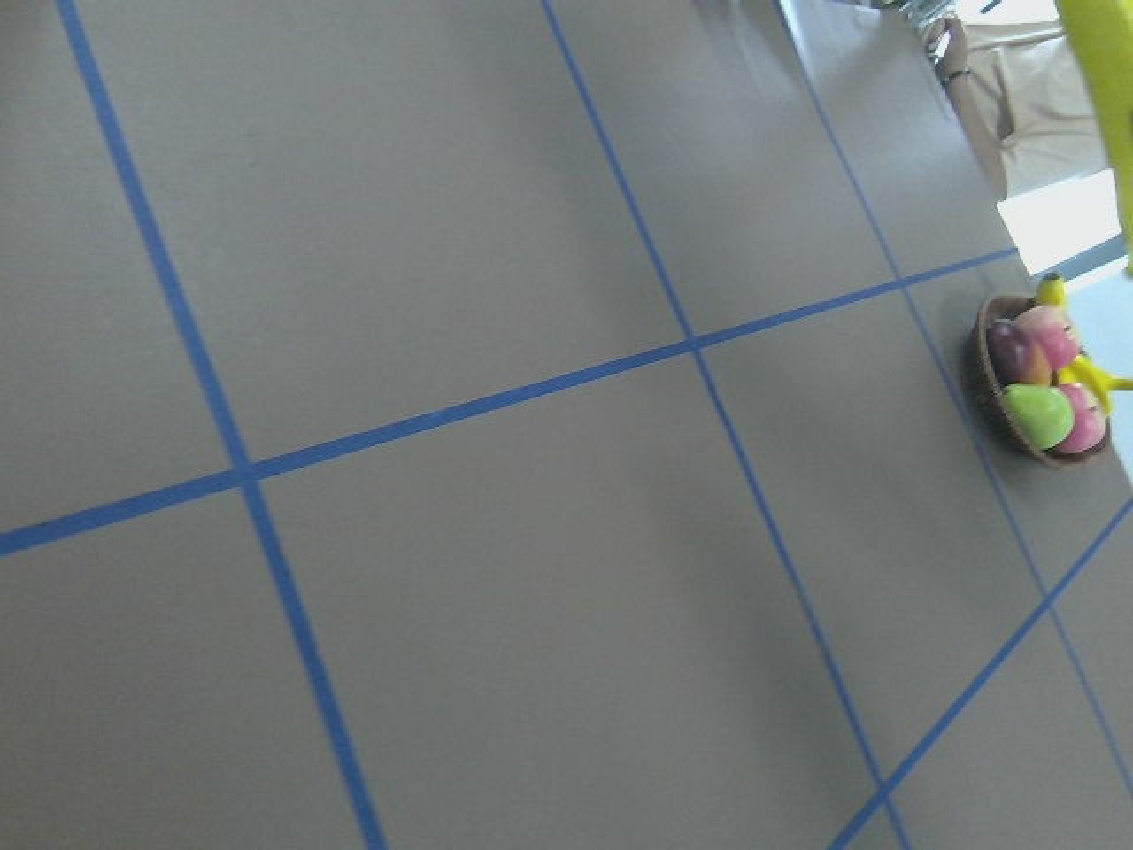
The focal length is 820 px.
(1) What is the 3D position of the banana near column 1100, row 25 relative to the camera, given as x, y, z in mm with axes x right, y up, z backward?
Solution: 281, 212, -429
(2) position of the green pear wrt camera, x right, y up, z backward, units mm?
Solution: 543, 23, -941
